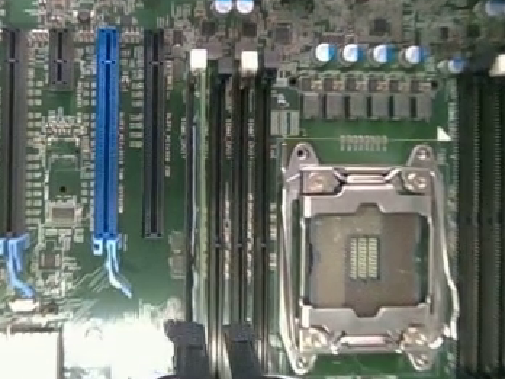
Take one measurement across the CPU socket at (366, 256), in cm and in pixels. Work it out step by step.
True span ≈ 8.5 cm
Opposite edges: (364, 164), (369, 353)
Span in the image = √((369 - 364)² + (353 - 164)²) = 189 px
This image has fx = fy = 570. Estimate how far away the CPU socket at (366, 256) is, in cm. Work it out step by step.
Distance = focal length · true span / span in the image = 570 · 8.5 / 189 = 25.6 cm
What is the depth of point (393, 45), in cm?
26.4
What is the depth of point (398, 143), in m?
0.263
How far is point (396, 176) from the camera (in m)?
0.259
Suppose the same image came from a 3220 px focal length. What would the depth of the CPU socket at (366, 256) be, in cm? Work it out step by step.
Distance = focal length · true span / span in the image = 3220 · 8.5 / 189 = 144.8 cm
